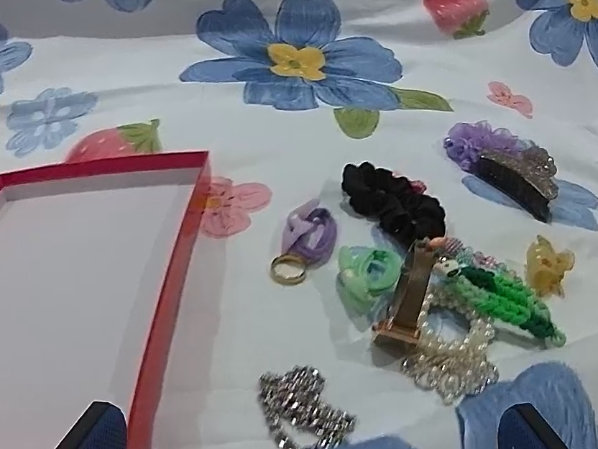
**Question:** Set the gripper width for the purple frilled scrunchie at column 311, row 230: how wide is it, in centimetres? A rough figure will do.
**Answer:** 4 cm

